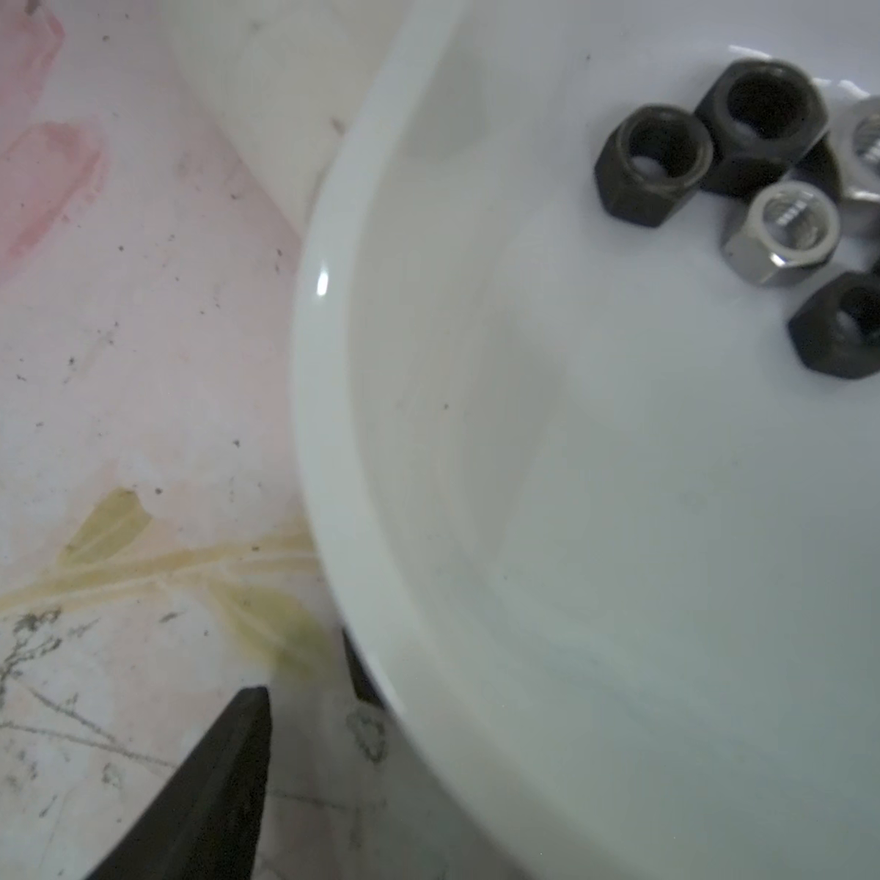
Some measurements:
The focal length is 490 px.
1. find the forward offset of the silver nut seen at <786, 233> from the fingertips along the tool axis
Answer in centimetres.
Roughly 6 centimetres ahead of the tips.
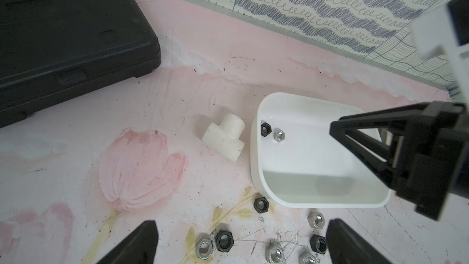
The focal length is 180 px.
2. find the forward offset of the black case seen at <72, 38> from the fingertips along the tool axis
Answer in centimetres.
Roughly 20 centimetres ahead of the tips.
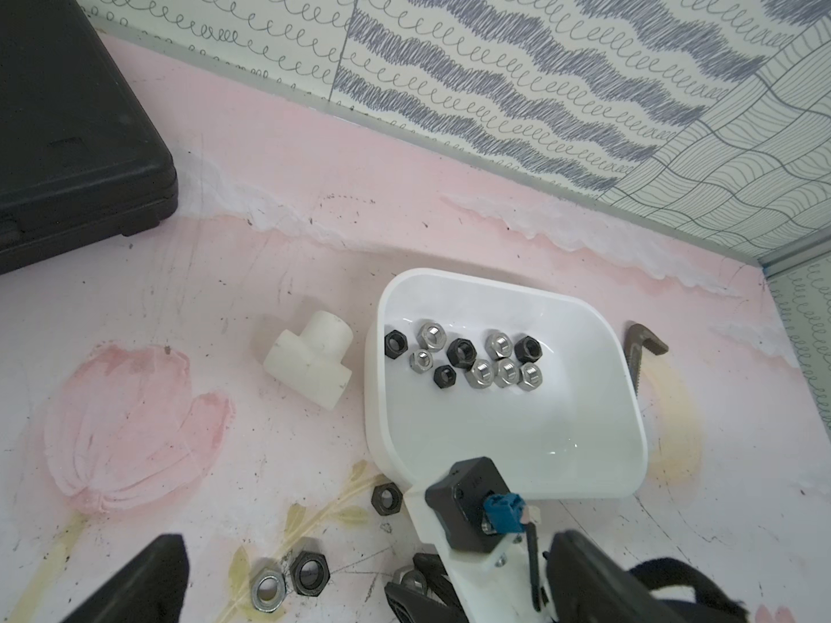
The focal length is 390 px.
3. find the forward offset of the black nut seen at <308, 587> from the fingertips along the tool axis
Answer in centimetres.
Roughly 10 centimetres ahead of the tips.
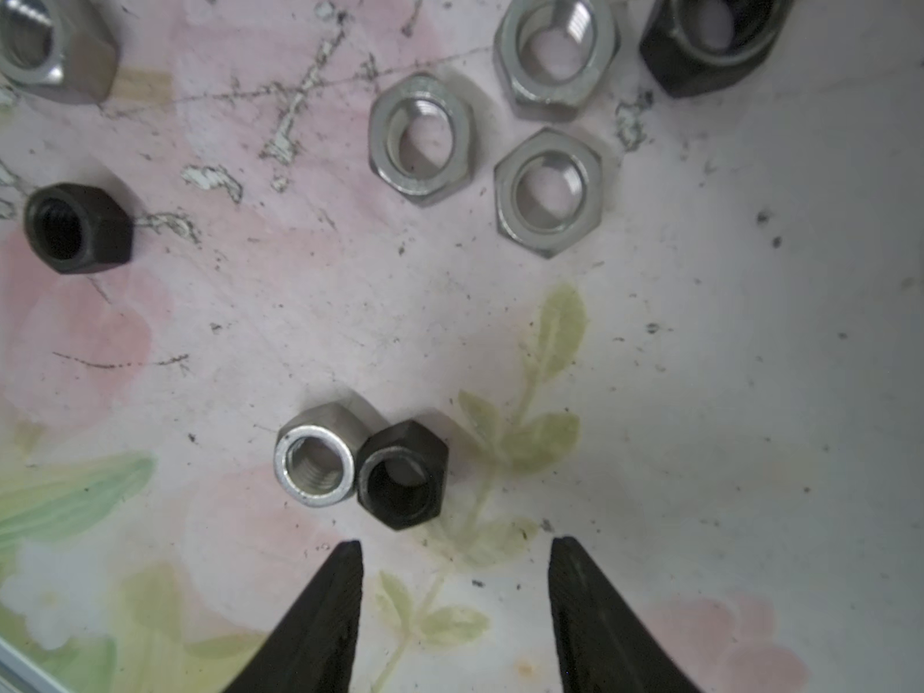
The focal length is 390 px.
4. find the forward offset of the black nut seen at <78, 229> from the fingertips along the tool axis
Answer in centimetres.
Roughly 5 centimetres ahead of the tips.
